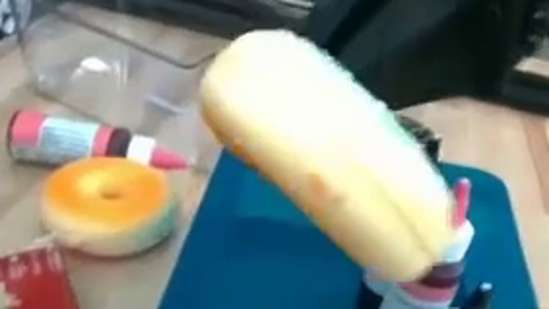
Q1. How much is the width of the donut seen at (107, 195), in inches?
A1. The breadth of the donut seen at (107, 195) is about 3.1 inches.

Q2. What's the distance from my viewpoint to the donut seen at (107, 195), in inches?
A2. In this image, the depth of the donut seen at (107, 195) is roughly 15.7 inches.

